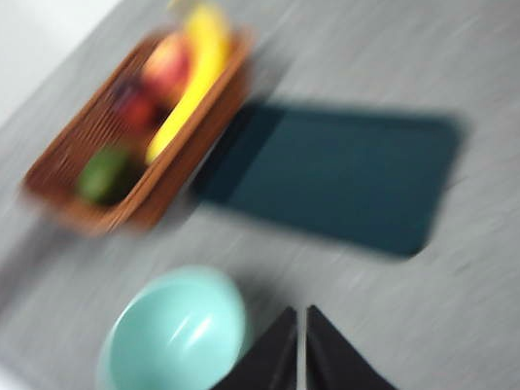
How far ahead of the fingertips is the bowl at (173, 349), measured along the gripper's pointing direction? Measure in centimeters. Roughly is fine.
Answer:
That'd be 21 cm.
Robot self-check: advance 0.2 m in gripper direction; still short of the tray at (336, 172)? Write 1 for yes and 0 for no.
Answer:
1
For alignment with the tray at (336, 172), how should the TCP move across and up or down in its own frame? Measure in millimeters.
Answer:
To center the tray at (336, 172) on the tool axis, the gripper moves 37 mm right and 45 mm down.
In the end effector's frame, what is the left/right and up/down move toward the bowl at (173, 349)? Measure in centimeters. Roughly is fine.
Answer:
It's 11 cm left and 18 cm down in the gripper's frame.
